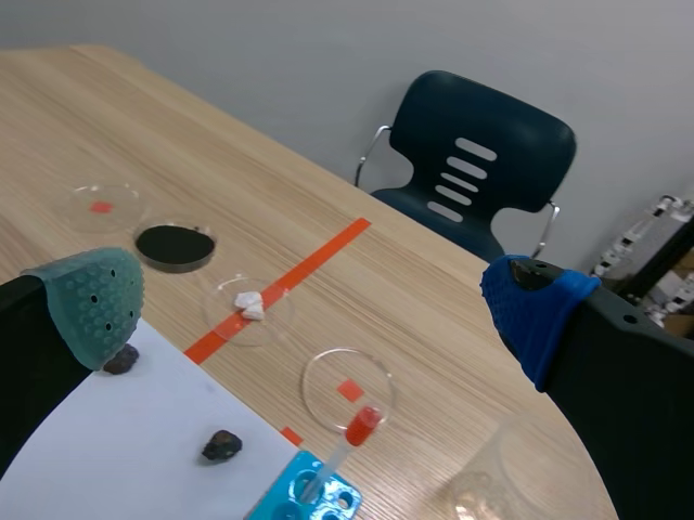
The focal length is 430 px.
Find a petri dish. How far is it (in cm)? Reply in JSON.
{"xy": [343, 379], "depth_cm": 40.9}
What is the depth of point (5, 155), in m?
0.51
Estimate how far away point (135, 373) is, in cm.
35.7
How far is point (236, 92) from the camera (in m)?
1.23
